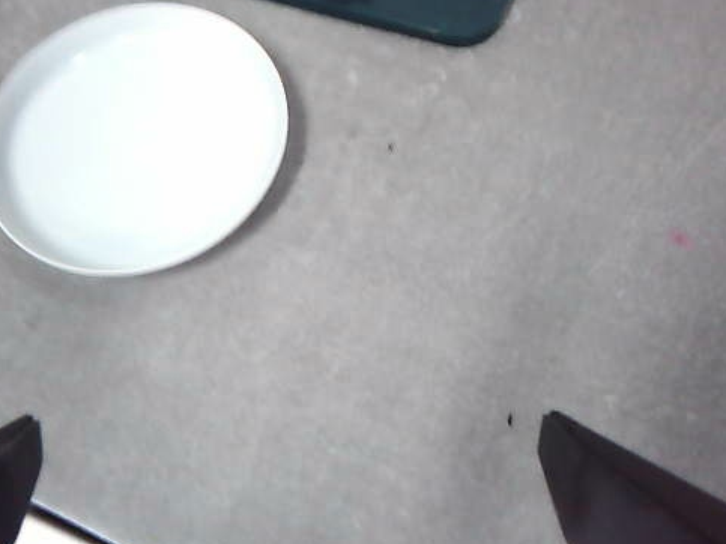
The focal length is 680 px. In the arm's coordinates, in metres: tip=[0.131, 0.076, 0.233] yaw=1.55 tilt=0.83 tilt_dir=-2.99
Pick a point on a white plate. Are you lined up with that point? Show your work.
White plate: pixel (133, 143)
Going straight down, the gripper lands at: (370, 535)
Gap right in the image ≈ -0.134 m
Gap up in the image ≈ 0.223 m
Image right, in the arm's axes = (cos(yaw), sin(yaw)) = (cos(1.55), sin(1.55)) = (0.021, 1.000)
Image up, in the arm's axes = (-sin(yaw), cos(yaw)) = (-1.000, 0.021)
Move = gap right × image right + gap up × image up = -0.134 × (0.021, 1.000) + 0.223 × (-1.000, 0.021) = (-0.226, -0.129) m
Target = tip + move = (0.131, 0.076) + (-0.226, -0.129) = (-0.095, -0.053) m
Distance to move = √((-0.226)² + (-0.129)²) = 0.260 m
Lined up (within 0.02 m)? 0.260 ≥ 0.02, so no
